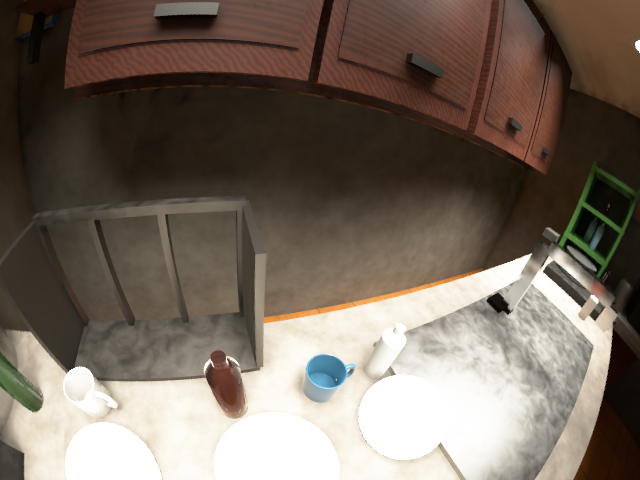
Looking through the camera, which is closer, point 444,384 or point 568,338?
point 444,384

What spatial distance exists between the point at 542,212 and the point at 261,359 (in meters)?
3.156

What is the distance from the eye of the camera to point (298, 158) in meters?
1.175

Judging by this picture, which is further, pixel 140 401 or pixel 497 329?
pixel 497 329

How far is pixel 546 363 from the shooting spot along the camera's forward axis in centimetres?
55.4

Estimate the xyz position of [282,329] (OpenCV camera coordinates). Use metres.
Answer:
(-0.101, 0.241, 0.631)

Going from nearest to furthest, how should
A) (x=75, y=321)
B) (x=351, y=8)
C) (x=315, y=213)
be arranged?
(x=75, y=321)
(x=351, y=8)
(x=315, y=213)

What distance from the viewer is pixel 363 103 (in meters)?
0.870

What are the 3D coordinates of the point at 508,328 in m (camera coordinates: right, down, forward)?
(0.721, 0.339, 0.710)

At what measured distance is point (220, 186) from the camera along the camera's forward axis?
43.25 inches

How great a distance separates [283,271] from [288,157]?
2.362 ft

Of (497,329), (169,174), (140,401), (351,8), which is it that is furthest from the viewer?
(169,174)

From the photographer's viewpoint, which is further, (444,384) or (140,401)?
(444,384)

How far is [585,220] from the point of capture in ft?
4.951

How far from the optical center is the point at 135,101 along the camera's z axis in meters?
0.719

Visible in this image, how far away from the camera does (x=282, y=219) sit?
1.334 metres

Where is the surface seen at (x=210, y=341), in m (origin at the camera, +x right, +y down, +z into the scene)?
(-0.270, 0.250, 0.532)

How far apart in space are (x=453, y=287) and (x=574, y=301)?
111.6cm

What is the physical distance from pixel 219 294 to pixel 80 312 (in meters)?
1.046

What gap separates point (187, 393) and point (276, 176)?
1012 millimetres

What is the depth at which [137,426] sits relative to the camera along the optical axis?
30.4cm

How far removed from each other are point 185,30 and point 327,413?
962 mm

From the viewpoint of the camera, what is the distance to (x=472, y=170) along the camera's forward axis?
1.724 m
